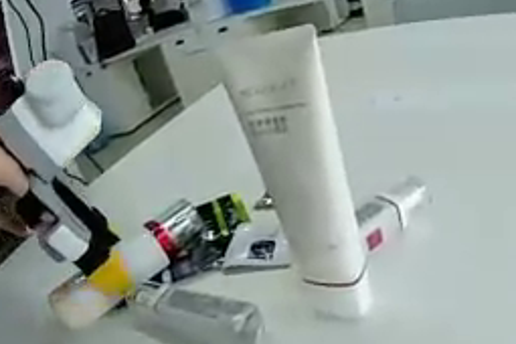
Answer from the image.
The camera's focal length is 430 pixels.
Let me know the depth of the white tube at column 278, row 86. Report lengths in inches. It's roughly 8.2 inches from the lens.
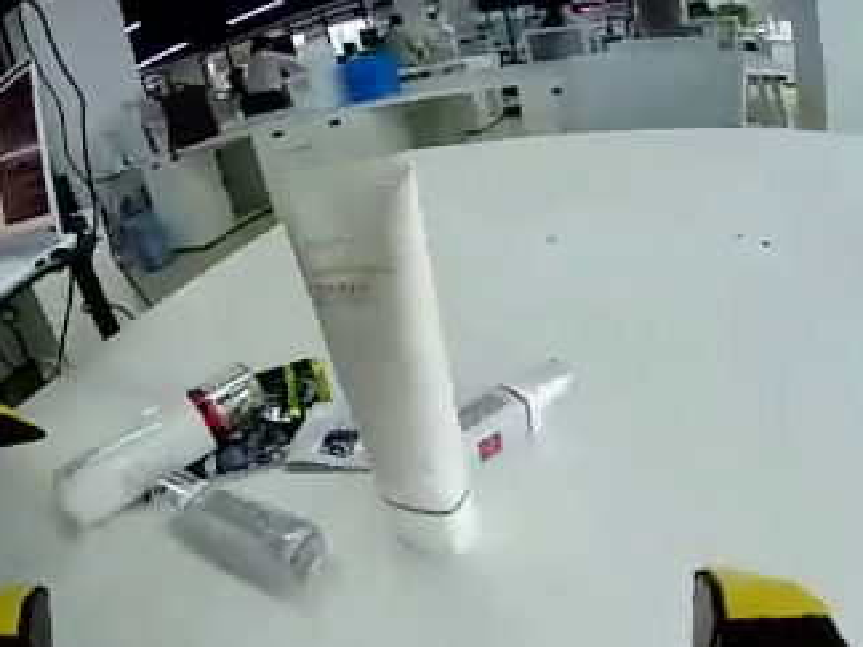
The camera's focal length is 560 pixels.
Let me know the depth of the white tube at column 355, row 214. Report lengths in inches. It's roughly 7.5 inches from the lens.
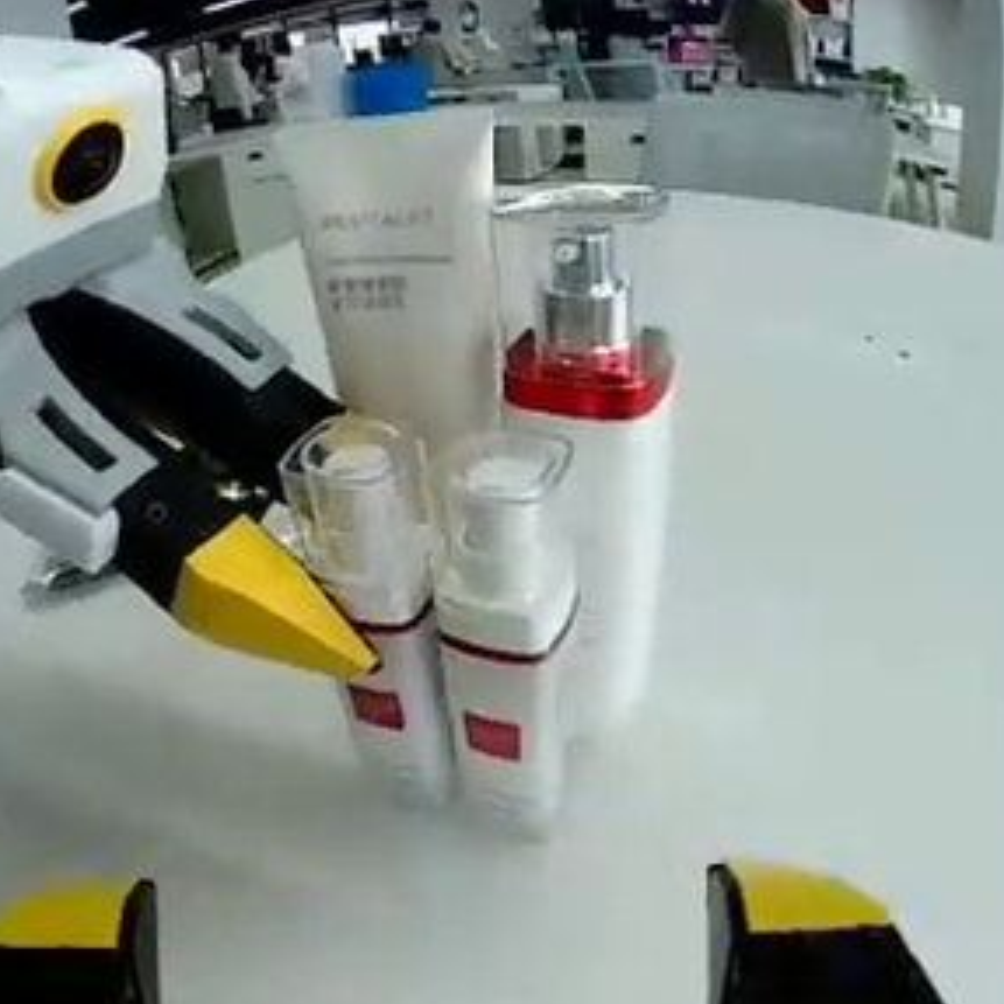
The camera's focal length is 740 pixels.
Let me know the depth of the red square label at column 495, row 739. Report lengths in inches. It's roughly 7.0 inches from the lens.
